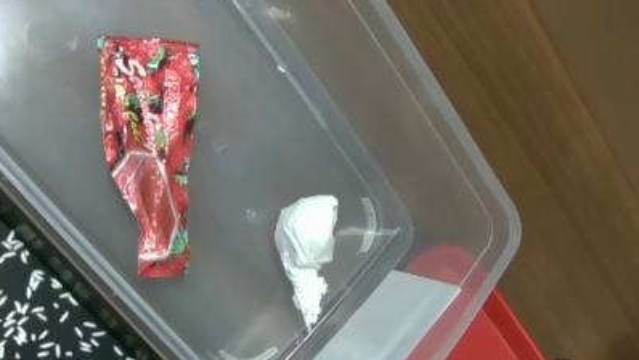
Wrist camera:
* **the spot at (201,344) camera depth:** 0.310 m
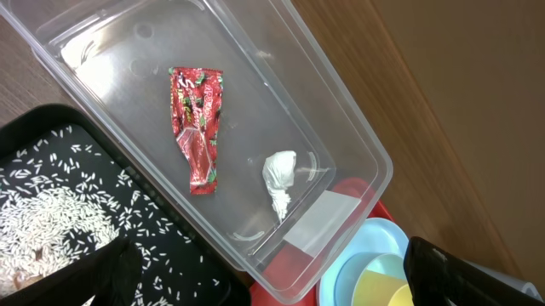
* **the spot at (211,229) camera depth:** 0.212 m
